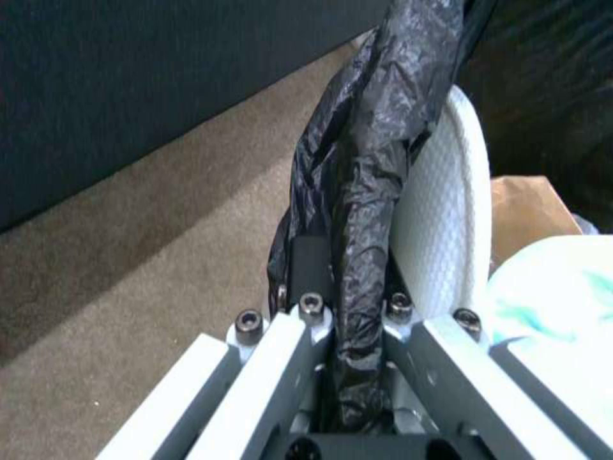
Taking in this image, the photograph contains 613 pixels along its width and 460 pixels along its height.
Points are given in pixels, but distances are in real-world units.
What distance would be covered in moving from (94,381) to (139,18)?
0.33 metres

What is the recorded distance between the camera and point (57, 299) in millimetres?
401

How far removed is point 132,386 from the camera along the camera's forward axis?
15.43 inches

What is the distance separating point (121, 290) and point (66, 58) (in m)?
0.29

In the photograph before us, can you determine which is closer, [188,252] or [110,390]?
[110,390]

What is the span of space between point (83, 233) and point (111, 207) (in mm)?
46

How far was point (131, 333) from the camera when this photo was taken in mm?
414

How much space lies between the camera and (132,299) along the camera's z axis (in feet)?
1.41

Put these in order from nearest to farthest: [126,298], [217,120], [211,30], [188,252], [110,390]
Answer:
[211,30] → [110,390] → [126,298] → [188,252] → [217,120]

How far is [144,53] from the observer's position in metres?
0.24

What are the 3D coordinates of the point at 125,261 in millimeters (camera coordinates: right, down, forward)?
(-258, 36, 447)

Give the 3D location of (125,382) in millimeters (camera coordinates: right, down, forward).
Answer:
(-227, 146, 391)

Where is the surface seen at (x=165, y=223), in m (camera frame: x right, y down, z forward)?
(-0.219, -0.005, 0.488)

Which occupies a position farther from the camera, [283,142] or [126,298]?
[283,142]

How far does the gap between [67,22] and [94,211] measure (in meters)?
0.32

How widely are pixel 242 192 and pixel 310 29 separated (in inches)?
9.50

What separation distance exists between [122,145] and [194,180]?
0.26 meters

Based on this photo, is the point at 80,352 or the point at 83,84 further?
the point at 80,352

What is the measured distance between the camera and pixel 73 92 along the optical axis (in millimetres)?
215

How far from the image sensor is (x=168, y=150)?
1.764 feet

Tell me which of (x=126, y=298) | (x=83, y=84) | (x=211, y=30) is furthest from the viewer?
(x=126, y=298)

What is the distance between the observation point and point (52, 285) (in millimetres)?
405

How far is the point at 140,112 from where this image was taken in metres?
0.27
